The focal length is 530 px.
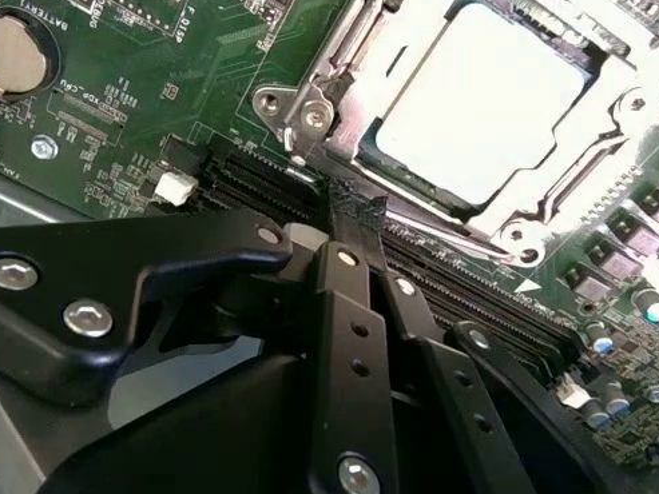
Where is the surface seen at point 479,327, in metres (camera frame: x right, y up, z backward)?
(0.035, -0.019, -0.125)

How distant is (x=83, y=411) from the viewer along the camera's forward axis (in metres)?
0.069

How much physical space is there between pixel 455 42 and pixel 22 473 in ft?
0.408

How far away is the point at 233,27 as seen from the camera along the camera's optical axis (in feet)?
0.450

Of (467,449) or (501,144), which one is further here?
(501,144)

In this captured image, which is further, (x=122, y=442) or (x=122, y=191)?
(x=122, y=191)

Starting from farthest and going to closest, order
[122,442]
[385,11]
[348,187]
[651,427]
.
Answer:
[651,427]
[348,187]
[385,11]
[122,442]

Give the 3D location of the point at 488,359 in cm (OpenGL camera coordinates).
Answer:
(3.3, -2.4, -11.2)

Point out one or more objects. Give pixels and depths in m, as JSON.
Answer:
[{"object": "green motherboard", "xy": [145, 20], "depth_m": 0.137}, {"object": "cpu cover", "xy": [586, 178], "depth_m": 0.154}, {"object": "round coin battery", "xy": [11, 52], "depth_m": 0.135}]

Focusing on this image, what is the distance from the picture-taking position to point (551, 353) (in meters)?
0.186

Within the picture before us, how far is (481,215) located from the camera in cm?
15.7

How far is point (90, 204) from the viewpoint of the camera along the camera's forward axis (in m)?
0.165

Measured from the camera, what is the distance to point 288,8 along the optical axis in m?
0.135

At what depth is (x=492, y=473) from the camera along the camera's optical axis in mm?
73

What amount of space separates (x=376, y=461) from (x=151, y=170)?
0.120 m

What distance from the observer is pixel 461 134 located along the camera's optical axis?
143mm

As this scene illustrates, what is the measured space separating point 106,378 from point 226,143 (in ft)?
0.314
